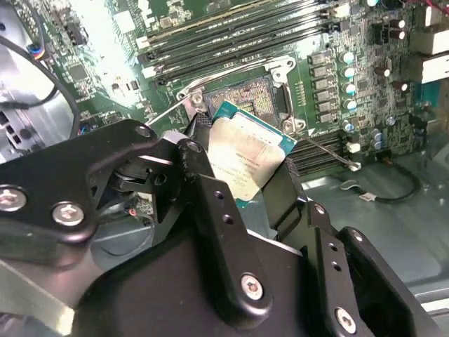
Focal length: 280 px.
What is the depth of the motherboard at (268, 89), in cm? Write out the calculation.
Real span ≈ 30.4 cm
Edges: (70, 89), (423, 89)
Span in the image = 423 − 70 = 353 px
Depth = focal length × real span ÷ span in the image = 280 × 30.4 ÷ 353 = 24.1 cm
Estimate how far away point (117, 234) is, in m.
0.307
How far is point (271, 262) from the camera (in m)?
0.085
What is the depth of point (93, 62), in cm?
22.4
